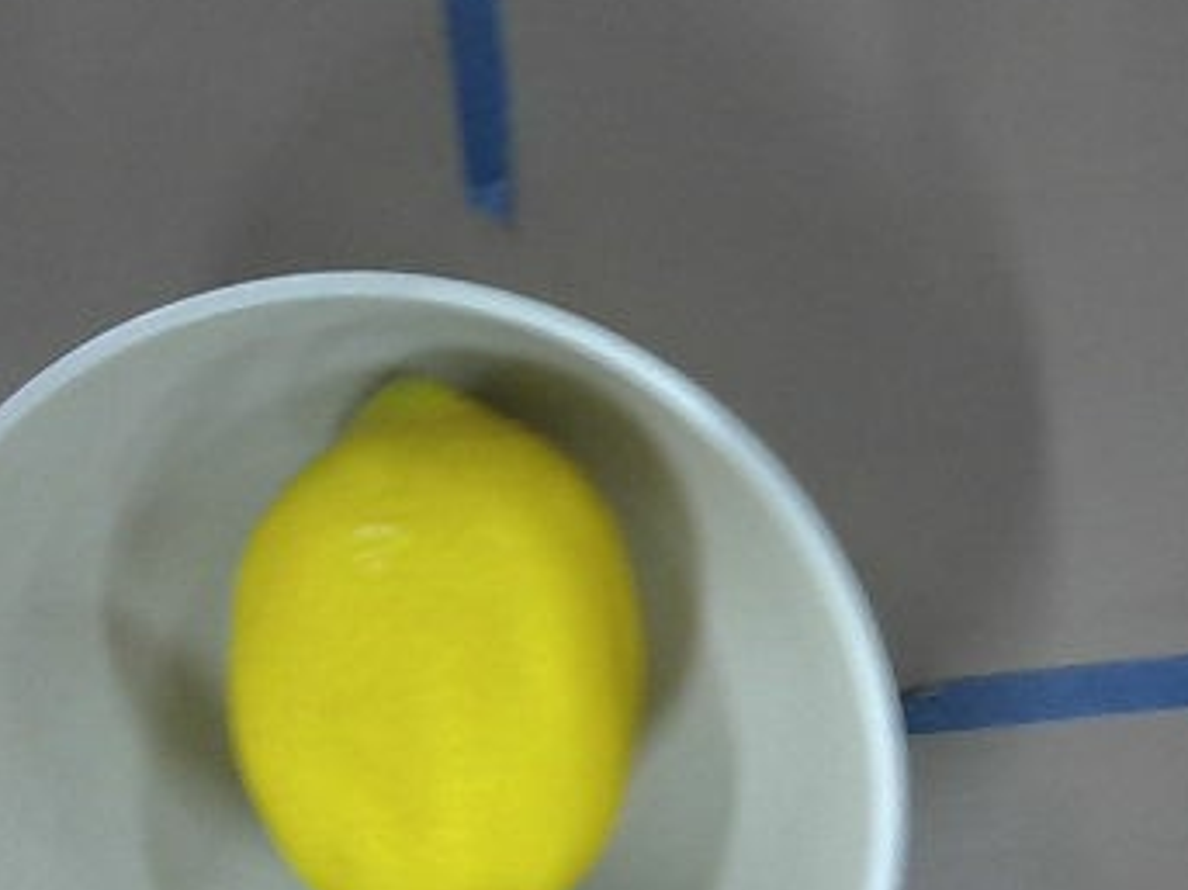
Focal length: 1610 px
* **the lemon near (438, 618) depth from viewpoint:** 23 cm
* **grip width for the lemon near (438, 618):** 7 cm
